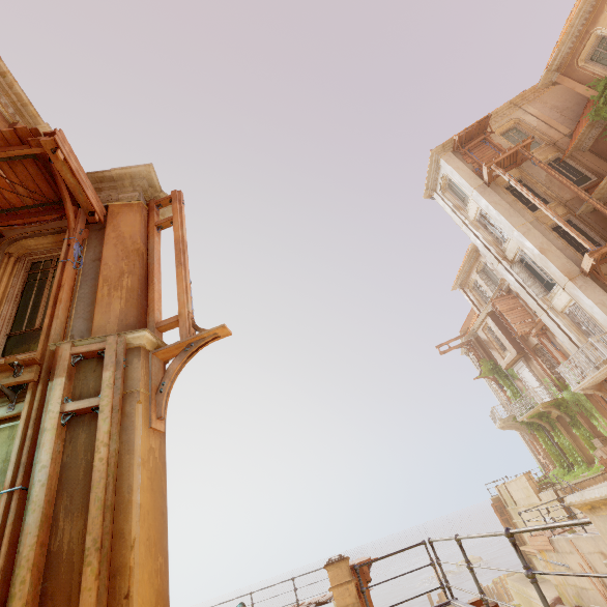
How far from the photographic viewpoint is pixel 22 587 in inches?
124

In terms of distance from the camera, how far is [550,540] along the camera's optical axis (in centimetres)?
1354

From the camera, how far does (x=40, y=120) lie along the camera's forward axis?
31.0 ft

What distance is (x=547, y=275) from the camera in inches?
673

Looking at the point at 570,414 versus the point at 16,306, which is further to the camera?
the point at 570,414

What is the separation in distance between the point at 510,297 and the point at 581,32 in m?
16.1

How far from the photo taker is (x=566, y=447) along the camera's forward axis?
2398 cm

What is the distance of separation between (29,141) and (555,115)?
25.8 metres

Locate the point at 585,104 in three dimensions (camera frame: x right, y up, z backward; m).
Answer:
(16.41, 11.63, -19.19)

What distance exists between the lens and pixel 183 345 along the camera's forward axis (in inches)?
209

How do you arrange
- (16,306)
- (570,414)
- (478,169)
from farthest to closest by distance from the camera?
(570,414)
(478,169)
(16,306)

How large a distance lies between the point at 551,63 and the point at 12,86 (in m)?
24.6

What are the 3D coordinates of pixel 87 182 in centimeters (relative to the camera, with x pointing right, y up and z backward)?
(-438, 246, -665)

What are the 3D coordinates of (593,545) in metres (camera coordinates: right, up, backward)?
(9.79, -8.16, -11.42)

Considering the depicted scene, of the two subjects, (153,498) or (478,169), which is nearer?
(153,498)

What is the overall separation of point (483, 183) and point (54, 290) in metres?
22.1

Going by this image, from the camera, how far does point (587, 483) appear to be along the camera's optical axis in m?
17.7

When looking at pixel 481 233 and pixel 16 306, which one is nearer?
pixel 16 306

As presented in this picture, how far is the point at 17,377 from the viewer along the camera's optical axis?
4423 mm

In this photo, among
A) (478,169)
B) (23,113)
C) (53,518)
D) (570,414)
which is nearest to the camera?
(53,518)

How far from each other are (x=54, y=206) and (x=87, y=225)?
666mm

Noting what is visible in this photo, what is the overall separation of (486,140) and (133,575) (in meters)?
26.1

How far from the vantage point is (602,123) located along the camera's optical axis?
16.9m
